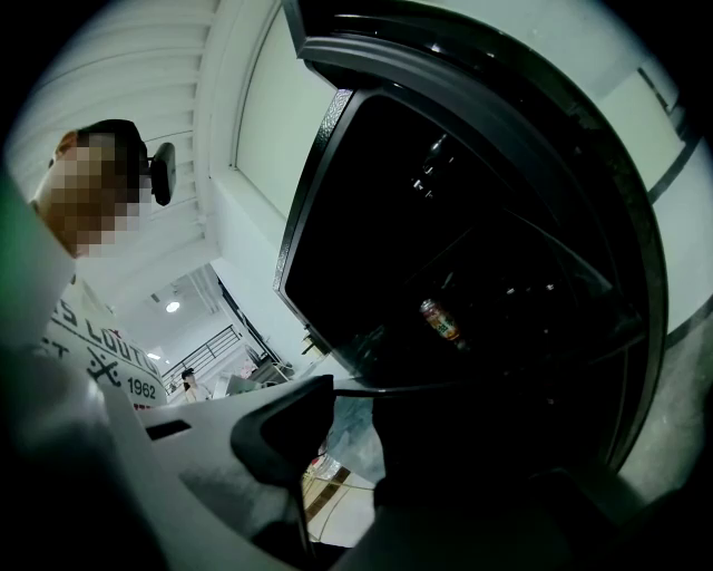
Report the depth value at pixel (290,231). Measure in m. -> It's about 0.211m away.
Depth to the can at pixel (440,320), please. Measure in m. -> The depth is 0.360m.
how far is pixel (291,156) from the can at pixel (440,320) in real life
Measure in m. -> 1.066m or so.
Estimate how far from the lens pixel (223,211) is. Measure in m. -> The camera is 1.171m from pixel (223,211).
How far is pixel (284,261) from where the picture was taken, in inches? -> I'd estimate 9.9in.
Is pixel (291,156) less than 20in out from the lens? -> No
